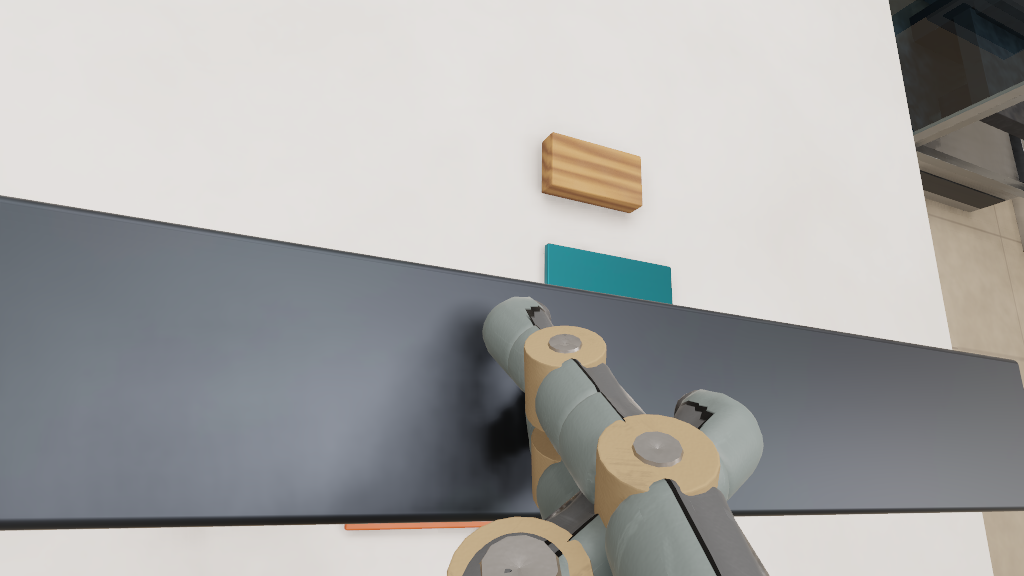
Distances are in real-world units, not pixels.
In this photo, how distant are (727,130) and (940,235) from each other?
2.35 m

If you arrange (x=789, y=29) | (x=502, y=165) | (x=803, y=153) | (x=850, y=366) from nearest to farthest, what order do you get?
1. (x=850, y=366)
2. (x=502, y=165)
3. (x=803, y=153)
4. (x=789, y=29)

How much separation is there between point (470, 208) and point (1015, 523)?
2.84m

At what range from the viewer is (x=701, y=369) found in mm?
151

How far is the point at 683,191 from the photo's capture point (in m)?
0.82

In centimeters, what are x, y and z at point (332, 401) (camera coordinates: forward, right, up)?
(11.1, -3.4, -2.1)

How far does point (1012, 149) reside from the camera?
2643 millimetres

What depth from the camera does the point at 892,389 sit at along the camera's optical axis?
7.14 inches

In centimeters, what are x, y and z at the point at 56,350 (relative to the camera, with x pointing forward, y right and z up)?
(9.5, -7.3, -1.0)

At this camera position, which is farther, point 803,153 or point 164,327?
point 803,153

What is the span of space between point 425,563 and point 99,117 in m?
0.50

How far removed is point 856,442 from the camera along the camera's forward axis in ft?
0.55

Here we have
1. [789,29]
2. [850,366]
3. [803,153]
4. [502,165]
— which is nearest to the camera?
[850,366]

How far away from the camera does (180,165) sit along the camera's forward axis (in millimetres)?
548

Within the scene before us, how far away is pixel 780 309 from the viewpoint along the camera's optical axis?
0.84 meters

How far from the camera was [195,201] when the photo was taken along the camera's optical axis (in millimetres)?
546

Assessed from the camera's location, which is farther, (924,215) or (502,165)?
(924,215)

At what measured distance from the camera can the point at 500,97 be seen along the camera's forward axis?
28.49 inches

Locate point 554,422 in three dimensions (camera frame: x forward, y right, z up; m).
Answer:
(0.087, 0.006, -0.020)

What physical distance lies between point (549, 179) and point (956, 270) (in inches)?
106.79

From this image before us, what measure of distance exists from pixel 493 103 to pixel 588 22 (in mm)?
218

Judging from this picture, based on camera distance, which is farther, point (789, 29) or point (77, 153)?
point (789, 29)

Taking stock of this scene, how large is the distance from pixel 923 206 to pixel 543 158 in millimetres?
782
